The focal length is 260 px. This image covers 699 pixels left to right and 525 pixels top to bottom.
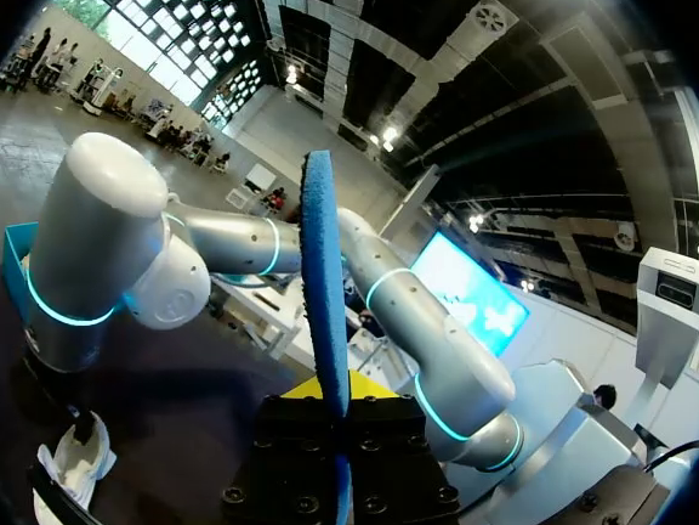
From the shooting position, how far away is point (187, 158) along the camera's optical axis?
21.833 ft

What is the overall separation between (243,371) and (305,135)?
29.551ft

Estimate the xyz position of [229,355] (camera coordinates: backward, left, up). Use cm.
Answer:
(-78.8, 41.8, -32.3)

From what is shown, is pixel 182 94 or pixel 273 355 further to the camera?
pixel 182 94

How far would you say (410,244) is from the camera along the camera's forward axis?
8.367 meters

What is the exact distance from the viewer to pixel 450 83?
4.220 meters

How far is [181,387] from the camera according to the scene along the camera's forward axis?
1.664ft

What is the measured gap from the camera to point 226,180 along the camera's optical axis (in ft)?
23.874

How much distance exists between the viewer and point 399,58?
4096 millimetres

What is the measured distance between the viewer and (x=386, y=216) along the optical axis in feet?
28.421

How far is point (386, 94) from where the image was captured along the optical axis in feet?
18.735

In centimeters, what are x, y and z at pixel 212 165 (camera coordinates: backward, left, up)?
(-726.7, 451.1, 326.4)

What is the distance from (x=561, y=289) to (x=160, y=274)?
894.5 centimetres

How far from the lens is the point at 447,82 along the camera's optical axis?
400.8cm

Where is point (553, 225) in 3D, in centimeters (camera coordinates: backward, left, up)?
(-502.7, -527.3, 101.0)

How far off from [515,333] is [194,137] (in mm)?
9338

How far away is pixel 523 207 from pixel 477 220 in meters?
2.031

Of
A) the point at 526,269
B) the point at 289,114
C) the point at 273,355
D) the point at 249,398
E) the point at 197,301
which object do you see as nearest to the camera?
the point at 197,301

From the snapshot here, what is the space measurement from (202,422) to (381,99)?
24.693ft

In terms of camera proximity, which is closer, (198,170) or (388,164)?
(198,170)

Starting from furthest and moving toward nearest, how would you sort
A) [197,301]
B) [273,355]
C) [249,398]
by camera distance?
[273,355] > [249,398] > [197,301]

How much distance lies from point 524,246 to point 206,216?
330.93 inches

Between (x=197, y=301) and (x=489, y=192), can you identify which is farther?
(x=489, y=192)
